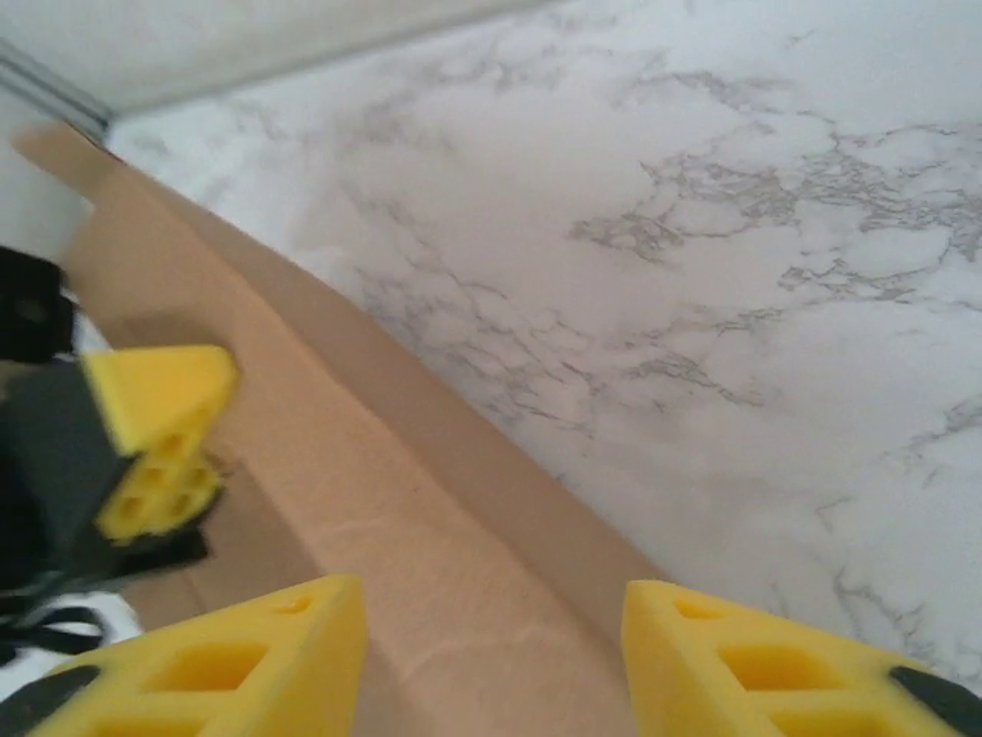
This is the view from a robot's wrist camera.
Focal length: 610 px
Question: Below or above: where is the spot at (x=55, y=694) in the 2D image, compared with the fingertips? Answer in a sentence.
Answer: The spot at (x=55, y=694) appears below the fingertips in the 2D image.

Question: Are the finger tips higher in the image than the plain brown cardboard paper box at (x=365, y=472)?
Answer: No.

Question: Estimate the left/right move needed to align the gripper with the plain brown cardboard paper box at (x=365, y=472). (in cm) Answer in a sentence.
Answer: The sideways correction needed to align the end effector with the plain brown cardboard paper box at (x=365, y=472) is 3.3 cm left.

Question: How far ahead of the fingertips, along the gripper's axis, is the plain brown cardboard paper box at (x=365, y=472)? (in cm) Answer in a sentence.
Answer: Measured along the approach axis, the fingertips are short of the plain brown cardboard paper box at (x=365, y=472) by 6.0 cm.

